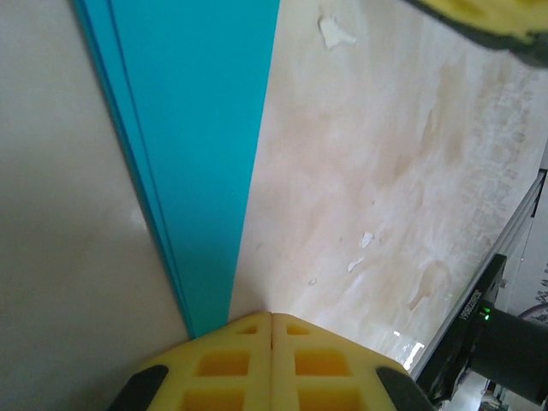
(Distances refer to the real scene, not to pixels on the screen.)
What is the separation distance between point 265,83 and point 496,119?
0.21m

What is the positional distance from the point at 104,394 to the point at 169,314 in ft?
0.06

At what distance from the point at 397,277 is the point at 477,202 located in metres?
0.12

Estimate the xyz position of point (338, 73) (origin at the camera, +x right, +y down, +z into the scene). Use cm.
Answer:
(1.8, -3.5, 8.8)

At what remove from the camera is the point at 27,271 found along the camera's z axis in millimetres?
49

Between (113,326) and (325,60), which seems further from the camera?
(325,60)

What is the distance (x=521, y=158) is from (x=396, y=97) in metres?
0.29

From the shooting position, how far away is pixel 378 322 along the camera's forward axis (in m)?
0.16

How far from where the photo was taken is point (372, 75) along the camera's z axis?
100 millimetres

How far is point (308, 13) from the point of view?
0.07 metres

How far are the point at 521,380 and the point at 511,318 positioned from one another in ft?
0.16

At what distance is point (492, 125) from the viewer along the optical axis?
21.0 cm

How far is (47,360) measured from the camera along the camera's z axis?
5.5cm

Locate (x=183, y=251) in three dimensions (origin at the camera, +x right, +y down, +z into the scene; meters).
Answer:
(-0.017, 0.009, 0.067)

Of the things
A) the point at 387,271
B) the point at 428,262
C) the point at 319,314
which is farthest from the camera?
the point at 428,262

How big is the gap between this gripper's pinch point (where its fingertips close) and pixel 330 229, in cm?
3.5

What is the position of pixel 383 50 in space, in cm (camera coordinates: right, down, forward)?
(3.4, -4.7, 10.0)

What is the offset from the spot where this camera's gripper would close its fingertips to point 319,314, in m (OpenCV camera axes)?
(0.017, 0.002, 0.022)

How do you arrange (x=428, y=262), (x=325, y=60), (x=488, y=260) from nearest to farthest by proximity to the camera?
(x=325, y=60) → (x=428, y=262) → (x=488, y=260)

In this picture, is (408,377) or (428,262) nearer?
(408,377)

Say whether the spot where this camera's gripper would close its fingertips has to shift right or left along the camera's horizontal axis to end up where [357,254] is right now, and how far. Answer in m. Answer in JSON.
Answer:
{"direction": "right", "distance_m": 0.032}

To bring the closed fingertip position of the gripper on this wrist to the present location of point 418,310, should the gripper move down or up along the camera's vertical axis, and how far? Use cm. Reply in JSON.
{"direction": "down", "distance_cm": 2.7}

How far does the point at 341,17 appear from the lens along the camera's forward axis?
8.3 centimetres

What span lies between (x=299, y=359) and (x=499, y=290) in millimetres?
452

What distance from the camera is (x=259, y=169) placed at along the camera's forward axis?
77mm

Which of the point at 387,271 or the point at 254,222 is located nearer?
the point at 254,222

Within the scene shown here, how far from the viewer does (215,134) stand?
0.07 meters
